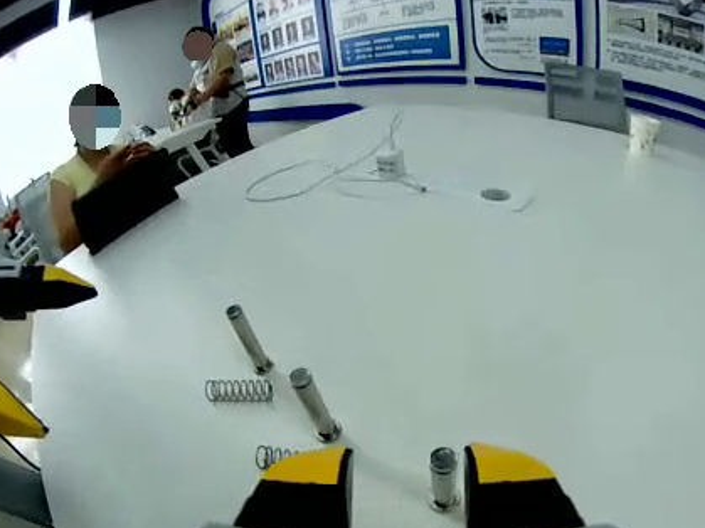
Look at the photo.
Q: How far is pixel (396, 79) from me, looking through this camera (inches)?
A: 94.4 inches
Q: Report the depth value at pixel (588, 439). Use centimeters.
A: 15.4 centimeters
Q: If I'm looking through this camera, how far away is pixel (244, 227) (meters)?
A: 0.479 meters
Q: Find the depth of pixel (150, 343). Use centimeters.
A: 30.6 centimeters
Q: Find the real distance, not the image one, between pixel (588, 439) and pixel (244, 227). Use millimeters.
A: 460 millimeters
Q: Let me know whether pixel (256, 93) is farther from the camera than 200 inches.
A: no
